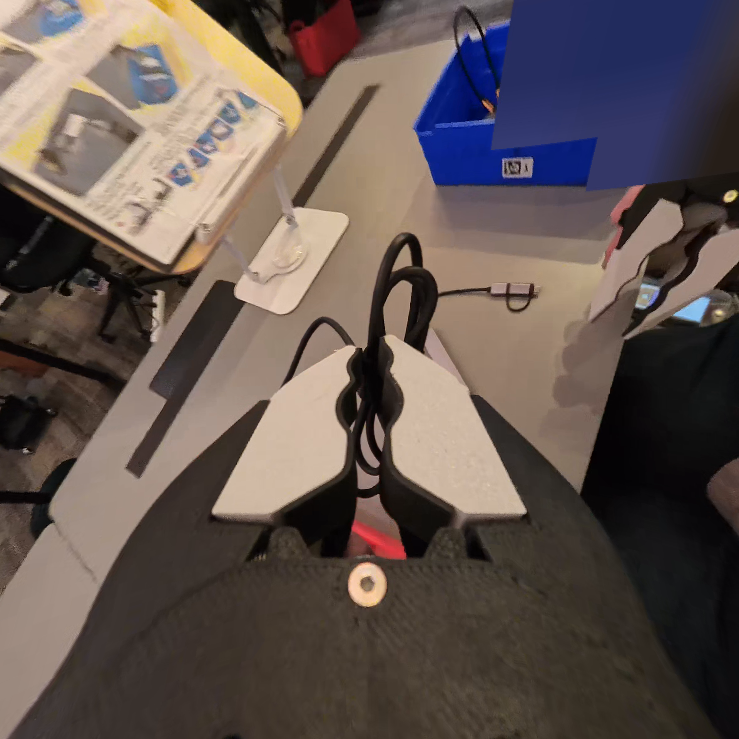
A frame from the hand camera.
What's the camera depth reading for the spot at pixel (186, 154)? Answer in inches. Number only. 16.0
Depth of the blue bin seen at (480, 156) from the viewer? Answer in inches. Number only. 17.4
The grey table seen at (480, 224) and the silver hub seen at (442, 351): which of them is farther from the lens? grey table
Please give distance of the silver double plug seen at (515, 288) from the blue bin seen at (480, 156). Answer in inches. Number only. 8.2
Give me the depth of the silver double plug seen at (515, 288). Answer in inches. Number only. 15.6
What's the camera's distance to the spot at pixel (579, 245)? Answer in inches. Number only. 15.5
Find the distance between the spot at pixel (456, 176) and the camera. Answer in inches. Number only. 19.4
